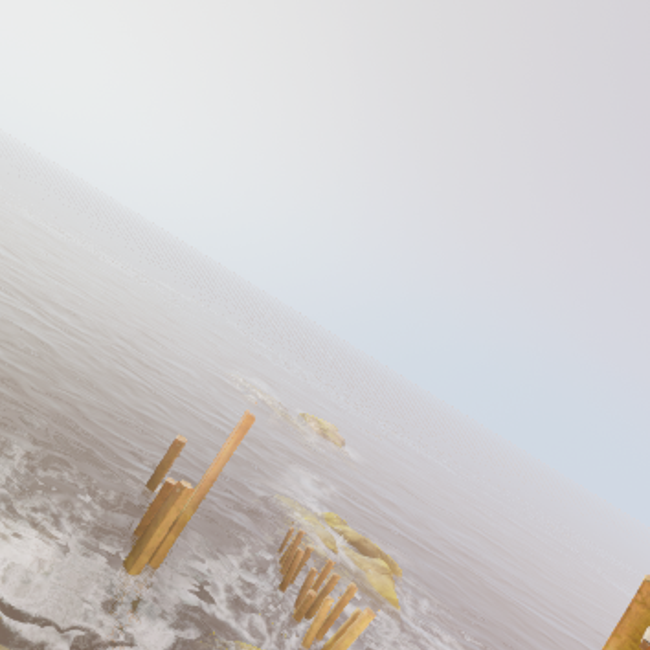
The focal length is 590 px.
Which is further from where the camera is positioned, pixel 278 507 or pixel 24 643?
pixel 278 507

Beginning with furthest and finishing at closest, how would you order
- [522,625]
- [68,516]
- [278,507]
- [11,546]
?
[522,625]
[278,507]
[68,516]
[11,546]

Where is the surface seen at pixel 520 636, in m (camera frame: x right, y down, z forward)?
(10.74, 17.62, 37.57)

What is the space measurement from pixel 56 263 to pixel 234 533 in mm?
43596

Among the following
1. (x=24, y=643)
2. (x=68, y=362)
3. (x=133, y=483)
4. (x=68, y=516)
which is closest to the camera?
(x=24, y=643)

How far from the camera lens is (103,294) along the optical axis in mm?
57948

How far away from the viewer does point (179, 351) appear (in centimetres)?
5424

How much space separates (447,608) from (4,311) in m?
29.7

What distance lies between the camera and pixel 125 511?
68.3 feet

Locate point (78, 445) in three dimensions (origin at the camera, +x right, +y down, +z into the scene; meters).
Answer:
(-10.08, 4.84, 23.08)

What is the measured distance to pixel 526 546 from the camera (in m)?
72.2

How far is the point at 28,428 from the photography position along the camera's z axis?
21.6 metres

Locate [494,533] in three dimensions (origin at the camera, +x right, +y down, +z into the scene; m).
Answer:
(17.05, 21.49, 67.28)

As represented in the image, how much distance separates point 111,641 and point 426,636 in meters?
17.7

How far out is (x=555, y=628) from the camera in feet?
146

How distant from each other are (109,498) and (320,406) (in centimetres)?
5740

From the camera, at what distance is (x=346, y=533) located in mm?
29999

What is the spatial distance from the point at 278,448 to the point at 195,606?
24728 mm

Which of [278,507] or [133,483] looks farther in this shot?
[278,507]

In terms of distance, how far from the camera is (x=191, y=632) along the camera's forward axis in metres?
17.1

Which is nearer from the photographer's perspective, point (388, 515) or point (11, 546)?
point (11, 546)

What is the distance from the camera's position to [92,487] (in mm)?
20794

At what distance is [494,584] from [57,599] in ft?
123
